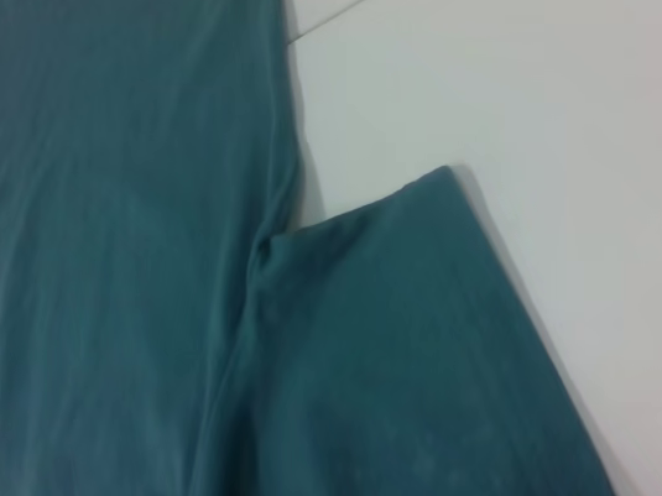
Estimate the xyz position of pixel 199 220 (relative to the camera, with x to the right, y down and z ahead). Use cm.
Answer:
(-5.8, -1.2, 33.0)

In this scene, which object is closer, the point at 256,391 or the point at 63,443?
the point at 256,391

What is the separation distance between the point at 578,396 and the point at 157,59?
28.0 centimetres

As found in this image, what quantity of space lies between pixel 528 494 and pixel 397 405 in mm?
50

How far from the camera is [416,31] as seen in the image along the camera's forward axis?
1.022 ft

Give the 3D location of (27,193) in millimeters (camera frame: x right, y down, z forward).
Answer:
(-166, -30, 409)

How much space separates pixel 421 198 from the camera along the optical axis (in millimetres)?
272

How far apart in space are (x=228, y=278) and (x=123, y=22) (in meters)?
0.206

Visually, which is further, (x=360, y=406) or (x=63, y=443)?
(x=63, y=443)

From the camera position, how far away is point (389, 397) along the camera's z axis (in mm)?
249

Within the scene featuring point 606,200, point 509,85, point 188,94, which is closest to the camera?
point 606,200

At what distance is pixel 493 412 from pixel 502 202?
2.84 inches

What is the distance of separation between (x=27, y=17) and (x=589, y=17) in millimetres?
372

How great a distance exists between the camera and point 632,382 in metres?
0.215

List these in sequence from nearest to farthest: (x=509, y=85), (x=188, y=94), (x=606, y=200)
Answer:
(x=606, y=200) < (x=509, y=85) < (x=188, y=94)

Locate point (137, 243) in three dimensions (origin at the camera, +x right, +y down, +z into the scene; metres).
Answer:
(-0.089, -0.002, 0.346)

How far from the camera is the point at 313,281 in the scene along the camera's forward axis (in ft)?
0.919

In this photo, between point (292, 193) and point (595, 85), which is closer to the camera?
point (595, 85)

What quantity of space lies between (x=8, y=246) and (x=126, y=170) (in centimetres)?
8.4

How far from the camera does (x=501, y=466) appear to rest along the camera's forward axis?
223 millimetres

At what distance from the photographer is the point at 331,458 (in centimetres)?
25.1

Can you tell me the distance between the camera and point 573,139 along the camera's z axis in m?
0.255

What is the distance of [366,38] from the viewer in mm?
325
